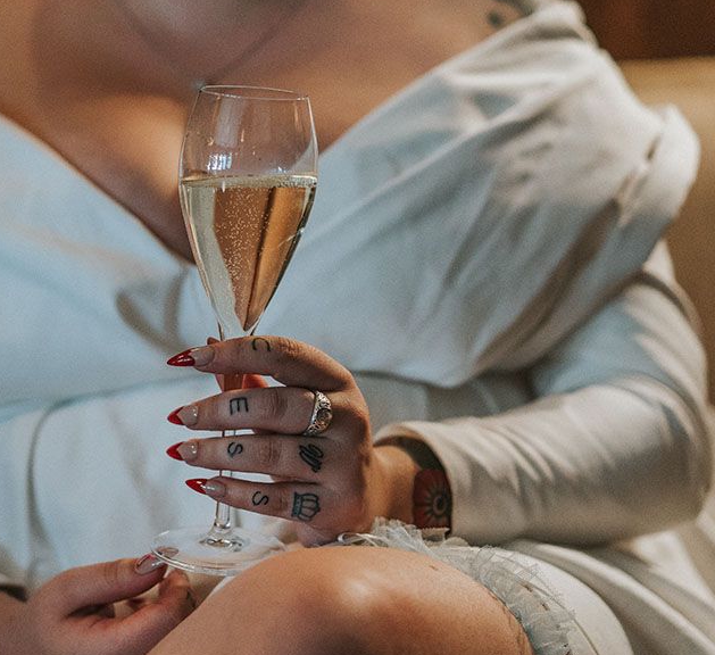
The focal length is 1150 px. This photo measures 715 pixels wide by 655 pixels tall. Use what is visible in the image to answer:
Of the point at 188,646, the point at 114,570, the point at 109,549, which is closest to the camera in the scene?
the point at 188,646

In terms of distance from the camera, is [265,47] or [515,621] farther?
[265,47]

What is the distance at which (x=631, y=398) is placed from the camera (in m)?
1.06

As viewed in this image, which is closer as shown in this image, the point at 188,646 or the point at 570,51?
the point at 188,646

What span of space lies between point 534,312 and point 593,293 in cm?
6

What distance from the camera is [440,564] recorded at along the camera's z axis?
2.35 ft

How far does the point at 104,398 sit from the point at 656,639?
543mm

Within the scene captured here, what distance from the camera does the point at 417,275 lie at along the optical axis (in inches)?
43.1

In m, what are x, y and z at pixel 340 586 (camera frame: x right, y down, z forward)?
(-0.01, 0.14, 0.62)

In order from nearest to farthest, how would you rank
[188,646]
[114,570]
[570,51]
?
[188,646], [114,570], [570,51]

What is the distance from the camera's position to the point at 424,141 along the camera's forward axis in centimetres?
113

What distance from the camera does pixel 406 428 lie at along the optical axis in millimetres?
946

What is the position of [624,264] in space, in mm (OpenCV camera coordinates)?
(265, -63, 1133)

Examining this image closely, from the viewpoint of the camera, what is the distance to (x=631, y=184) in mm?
1162

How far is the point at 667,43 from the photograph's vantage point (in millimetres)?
1850

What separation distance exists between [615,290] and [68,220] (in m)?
0.54

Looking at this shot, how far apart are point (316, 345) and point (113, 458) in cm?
21

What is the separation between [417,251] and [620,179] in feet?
0.73

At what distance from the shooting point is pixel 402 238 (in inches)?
43.2

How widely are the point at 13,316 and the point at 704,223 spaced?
36.6 inches

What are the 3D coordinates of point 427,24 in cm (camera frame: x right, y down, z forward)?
(8, -33, 123)

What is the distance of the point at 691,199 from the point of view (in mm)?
1553
